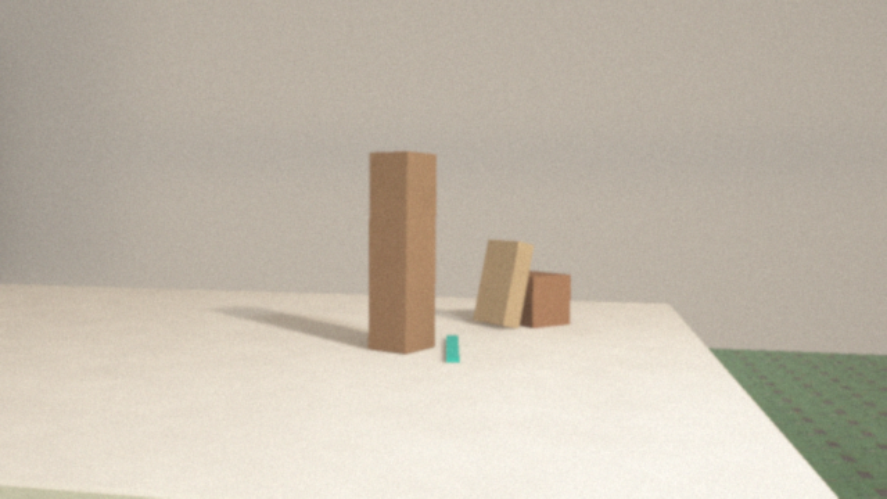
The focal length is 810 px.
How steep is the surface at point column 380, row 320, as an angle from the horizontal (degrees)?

90°

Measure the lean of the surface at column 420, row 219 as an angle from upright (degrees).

0°

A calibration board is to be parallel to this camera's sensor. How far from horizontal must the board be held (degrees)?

87°

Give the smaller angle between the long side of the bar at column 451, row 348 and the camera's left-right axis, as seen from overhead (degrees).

90°

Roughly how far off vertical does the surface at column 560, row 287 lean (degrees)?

0°

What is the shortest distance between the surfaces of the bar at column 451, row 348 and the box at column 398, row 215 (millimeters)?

9 mm

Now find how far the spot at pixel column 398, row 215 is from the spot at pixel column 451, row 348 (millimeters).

111 mm

